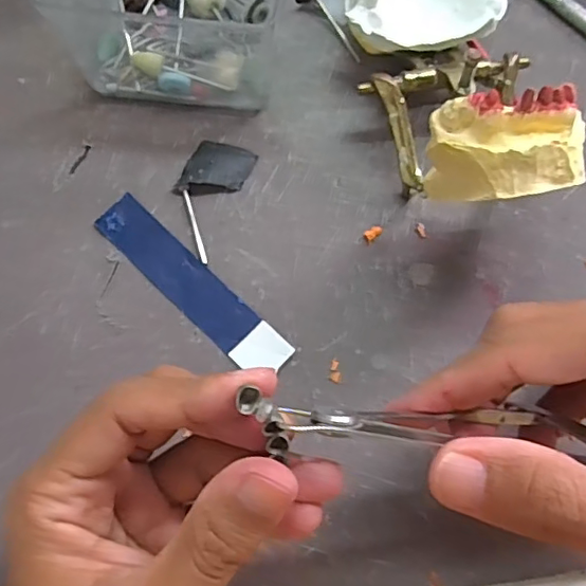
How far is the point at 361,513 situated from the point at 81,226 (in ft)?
0.551

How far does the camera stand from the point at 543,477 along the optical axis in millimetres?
137

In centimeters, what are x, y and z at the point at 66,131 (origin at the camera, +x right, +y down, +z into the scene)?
(-10.6, -7.5, 27.9)

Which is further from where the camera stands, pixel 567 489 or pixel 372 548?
pixel 372 548

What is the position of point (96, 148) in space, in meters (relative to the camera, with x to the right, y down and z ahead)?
(-0.091, -0.067, 0.278)

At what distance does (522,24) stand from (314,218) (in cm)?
15.5

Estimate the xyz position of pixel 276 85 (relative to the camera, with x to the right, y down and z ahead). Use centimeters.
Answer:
(-0.8, -10.1, 28.9)

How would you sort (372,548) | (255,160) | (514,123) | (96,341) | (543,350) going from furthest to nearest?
1. (255,160)
2. (96,341)
3. (372,548)
4. (514,123)
5. (543,350)

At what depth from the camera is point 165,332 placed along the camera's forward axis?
0.813 ft

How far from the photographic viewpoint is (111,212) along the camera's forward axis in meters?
0.264

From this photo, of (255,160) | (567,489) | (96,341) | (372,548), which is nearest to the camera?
(567,489)

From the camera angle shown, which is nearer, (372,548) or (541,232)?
(372,548)

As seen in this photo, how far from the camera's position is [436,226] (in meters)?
0.268

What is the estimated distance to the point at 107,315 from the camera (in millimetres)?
251

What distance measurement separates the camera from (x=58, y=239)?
26.1cm

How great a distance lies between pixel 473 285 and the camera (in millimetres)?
257

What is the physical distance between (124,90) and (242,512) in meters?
0.208

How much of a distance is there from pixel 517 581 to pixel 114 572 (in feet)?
0.486

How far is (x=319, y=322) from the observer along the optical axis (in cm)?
25.3

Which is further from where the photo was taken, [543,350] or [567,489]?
[543,350]

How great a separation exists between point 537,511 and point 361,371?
0.115 meters

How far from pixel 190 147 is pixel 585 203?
183 mm

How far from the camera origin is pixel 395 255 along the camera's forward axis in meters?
0.263
